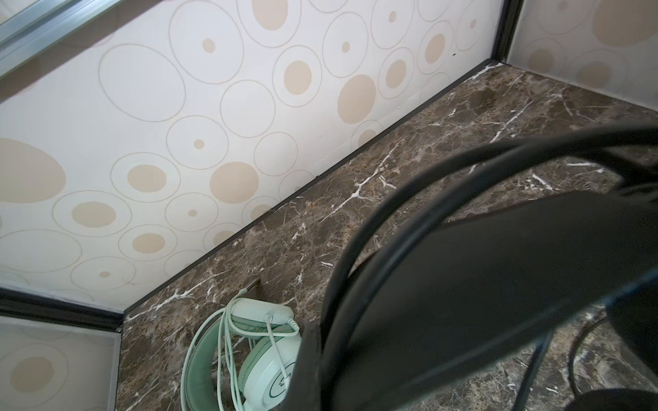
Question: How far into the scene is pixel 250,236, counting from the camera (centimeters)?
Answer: 55 cm

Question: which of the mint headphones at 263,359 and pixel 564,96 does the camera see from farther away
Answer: Pixel 564,96

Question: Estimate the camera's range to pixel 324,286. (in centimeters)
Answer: 43 cm

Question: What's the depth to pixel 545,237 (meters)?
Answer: 0.07 m

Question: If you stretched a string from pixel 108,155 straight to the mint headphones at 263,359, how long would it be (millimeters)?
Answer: 390 mm

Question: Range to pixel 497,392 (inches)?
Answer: 11 in

